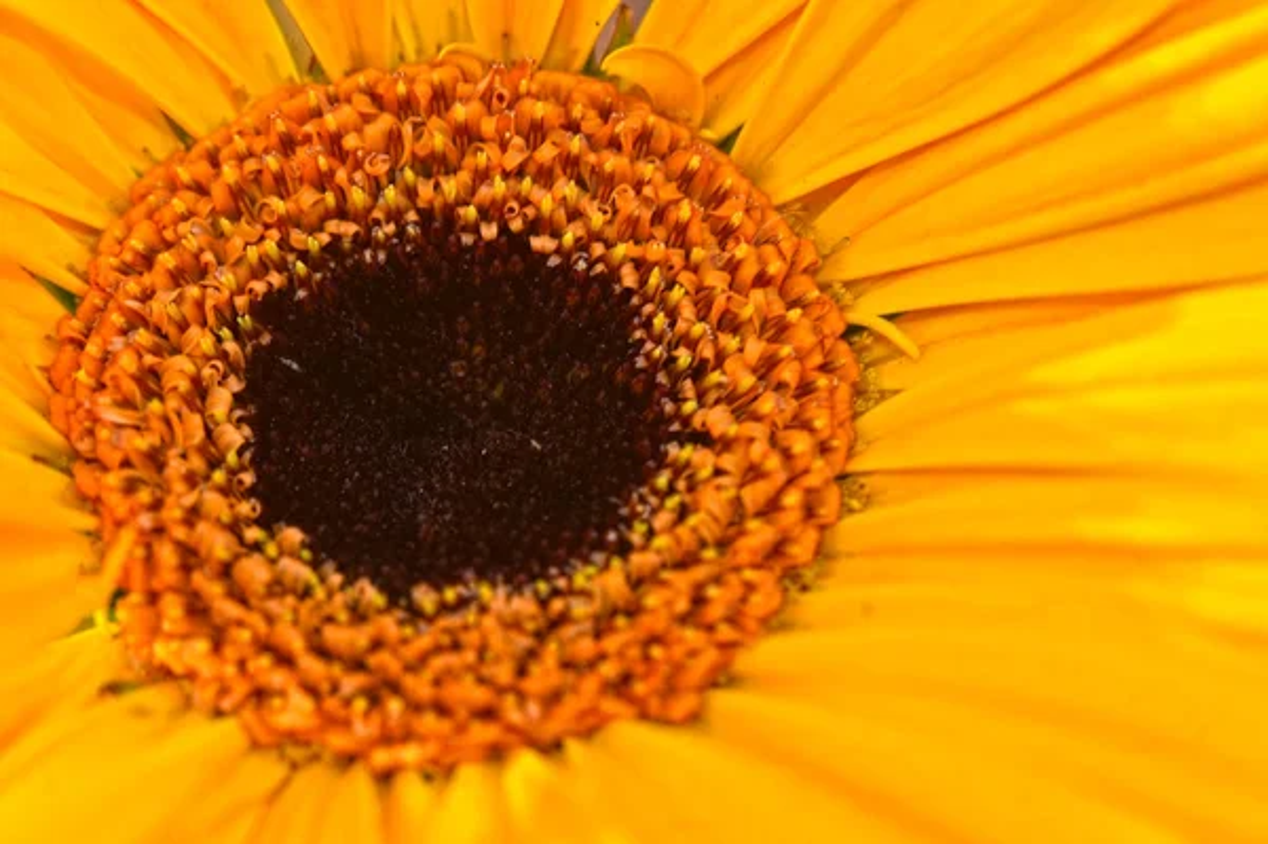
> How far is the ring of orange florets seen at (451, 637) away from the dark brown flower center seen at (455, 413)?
1.1cm
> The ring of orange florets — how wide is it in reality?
3.1cm
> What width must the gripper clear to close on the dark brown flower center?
1.7cm
